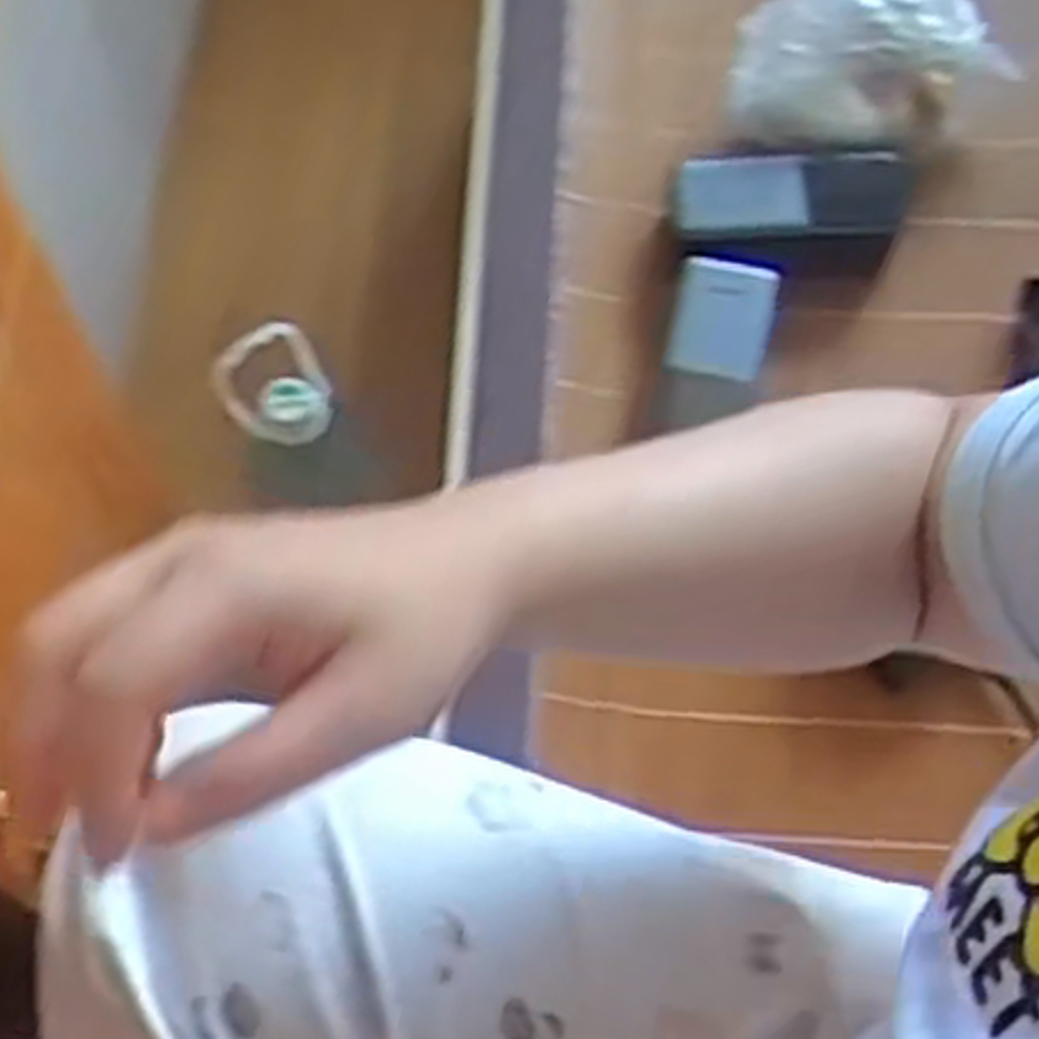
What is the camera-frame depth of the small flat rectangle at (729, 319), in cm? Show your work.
Edge pixels: (735, 261), (714, 378)
True size across the view ≈ 6.5 cm
Size in the image = √((735 − 714)² + (378 − 261)²) = 119 px
Focal length ≈ 1590 px
Distance = focal length × true size ÷ size in the image = 1590 × 6.5 ÷ 119 = 86.8 cm
